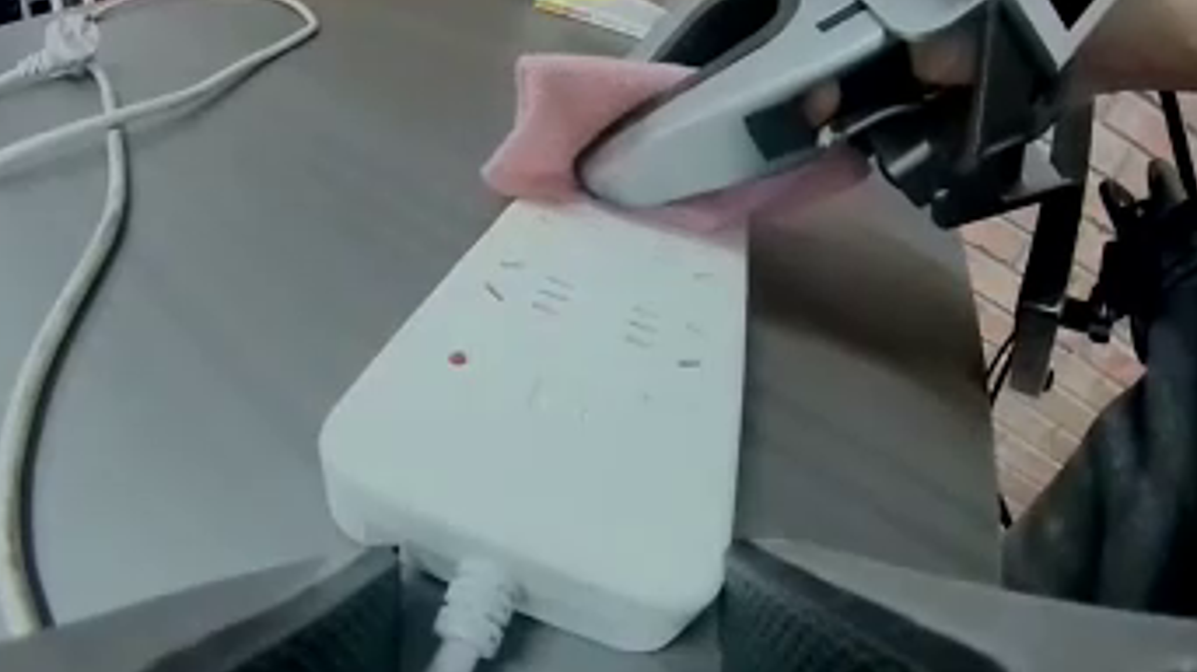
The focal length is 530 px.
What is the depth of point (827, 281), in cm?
24.6
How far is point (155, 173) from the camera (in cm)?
20.0
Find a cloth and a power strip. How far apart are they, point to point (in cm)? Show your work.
Cloth: pixel (554, 117), depth ≈ 16.2 cm
Power strip: pixel (554, 400), depth ≈ 11.4 cm
Difference across the image ≈ 7.9 cm
Depth difference = 16.2 - 11.4 = 4.8 cm
Straight-line distance = √(difference across the image² + depth difference²) = √(7.9² + 4.8²) = 9.2 cm
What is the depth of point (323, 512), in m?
0.112
